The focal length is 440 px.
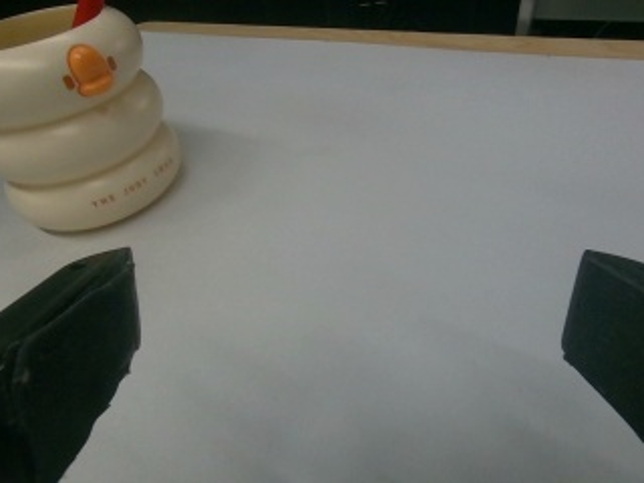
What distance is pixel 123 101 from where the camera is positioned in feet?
0.72

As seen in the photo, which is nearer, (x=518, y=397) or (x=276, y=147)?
(x=518, y=397)

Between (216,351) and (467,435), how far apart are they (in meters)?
0.10

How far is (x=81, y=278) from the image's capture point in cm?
7.2

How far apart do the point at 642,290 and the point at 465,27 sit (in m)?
1.84

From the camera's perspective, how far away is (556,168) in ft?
0.78

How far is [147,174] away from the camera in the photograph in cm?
24.1

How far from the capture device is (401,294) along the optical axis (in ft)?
0.61

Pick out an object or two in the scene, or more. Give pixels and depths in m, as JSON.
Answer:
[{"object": "cup", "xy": [81, 129], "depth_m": 0.208}]

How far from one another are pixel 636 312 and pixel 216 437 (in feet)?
0.42

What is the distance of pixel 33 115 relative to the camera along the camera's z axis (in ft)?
0.64

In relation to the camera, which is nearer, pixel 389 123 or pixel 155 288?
pixel 155 288

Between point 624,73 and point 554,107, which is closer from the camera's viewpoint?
point 554,107

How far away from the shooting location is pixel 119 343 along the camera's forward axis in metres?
0.08

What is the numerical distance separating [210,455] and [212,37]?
1.560 feet

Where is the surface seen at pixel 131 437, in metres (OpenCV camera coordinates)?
(-0.067, 0.070, 0.152)

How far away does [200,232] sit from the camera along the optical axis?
0.23 metres

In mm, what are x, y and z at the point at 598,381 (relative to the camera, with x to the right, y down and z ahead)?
(49, 25, 78)
